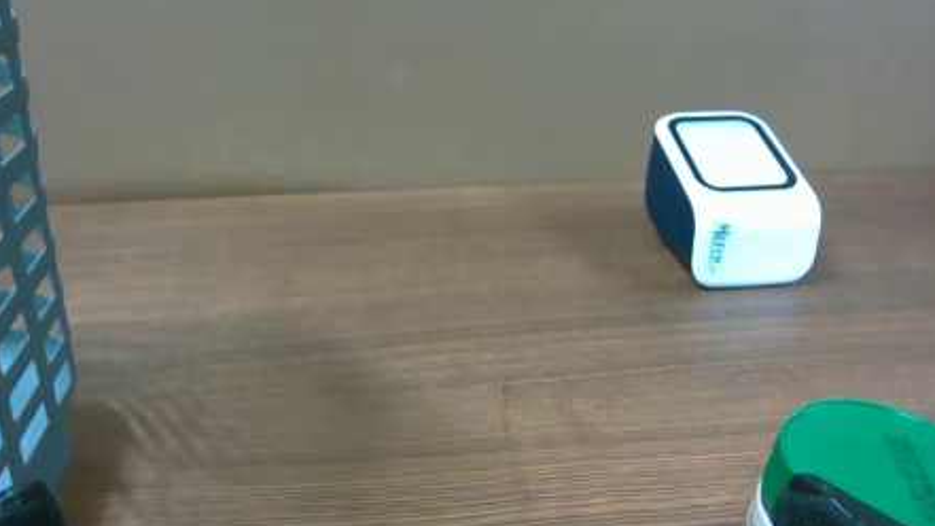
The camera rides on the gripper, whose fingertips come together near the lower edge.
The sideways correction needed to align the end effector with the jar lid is 6.0 in to the right.
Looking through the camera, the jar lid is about 8.8 in away.
